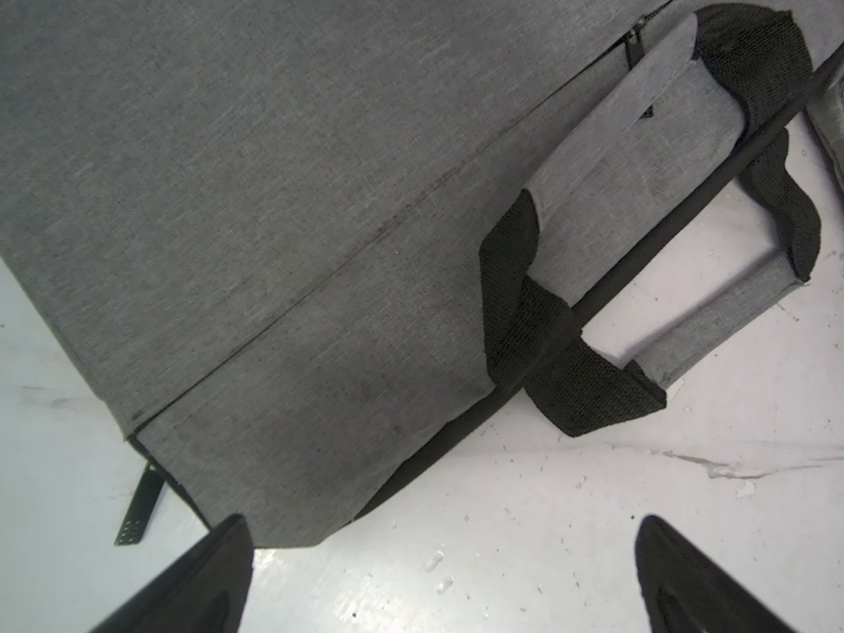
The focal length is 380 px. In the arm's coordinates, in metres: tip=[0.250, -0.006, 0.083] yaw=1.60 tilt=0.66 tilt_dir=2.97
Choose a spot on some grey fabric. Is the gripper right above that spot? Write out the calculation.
Grey fabric: at (702, 331)
Going straight down, the gripper lands at: (426, 478)
Offset right in the picture ≈ 0.132 m
Offset up in the picture ≈ 0.060 m
Picture right, in the arm's axes = (cos(yaw), sin(yaw)) = (cos(1.60), sin(1.60)) = (-0.029, 1.000)
Picture up, in the arm's axes = (-sin(yaw), cos(yaw)) = (-1.000, -0.029)
Move = offset right * picture right + offset up * picture up = 0.132 * (-0.029, 1.000) + 0.060 * (-1.000, -0.029) = (-0.064, 0.130) m
Goal = tip + move = (0.250, -0.006) + (-0.064, 0.130) = (0.186, 0.124) m
Distance to move = sqrt((-0.064)^2 + 0.130^2) = 0.145 m
Lined up (within 0.02 m)? 0.145 >= 0.02, so no
